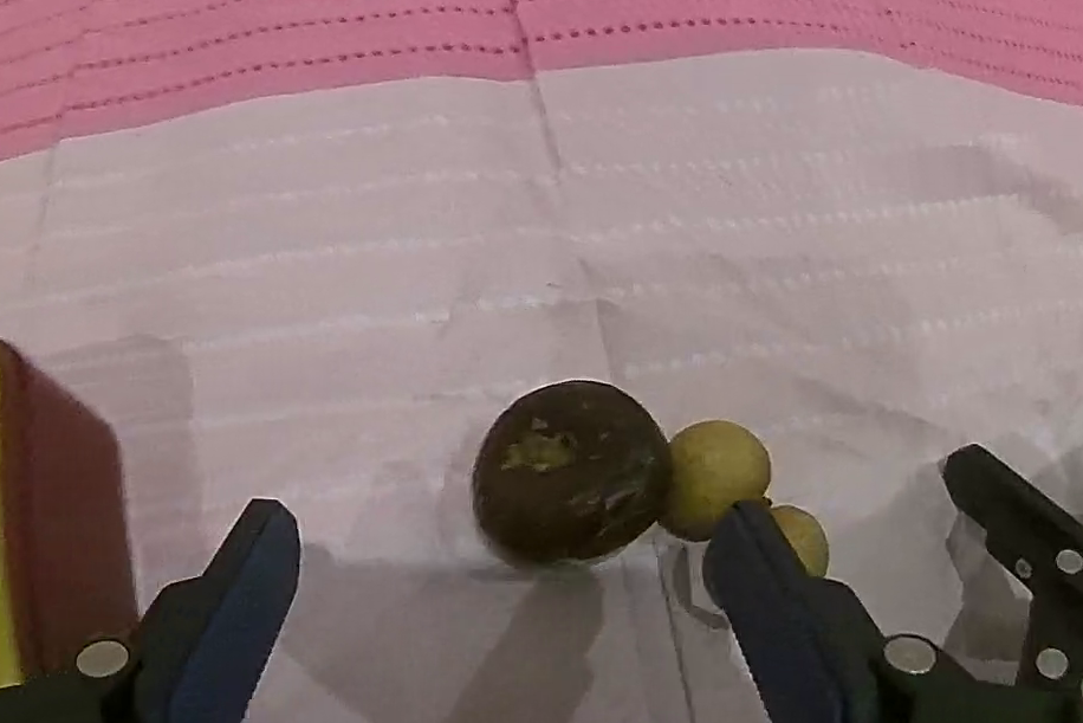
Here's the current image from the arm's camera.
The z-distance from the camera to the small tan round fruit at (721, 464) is 0.144m.
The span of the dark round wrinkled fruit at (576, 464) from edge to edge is 0.040m.
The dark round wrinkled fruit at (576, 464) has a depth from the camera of 0.138m.
